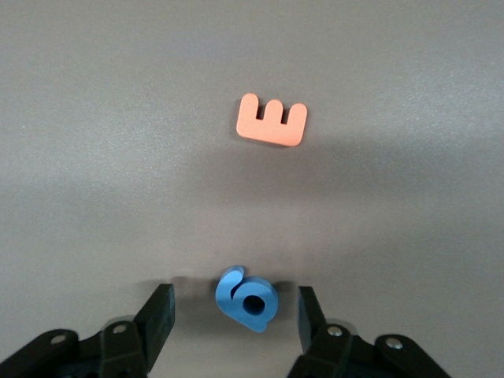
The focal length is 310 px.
Prompt: I need the width of the small blue foam letter. (Unit: cm) Roughly is fine.
Response: 3 centimetres, roughly.

Prompt: What is the distance between the camera and the small blue foam letter, in cm? Roughly is fine.
Response: Estimated at 16 centimetres.

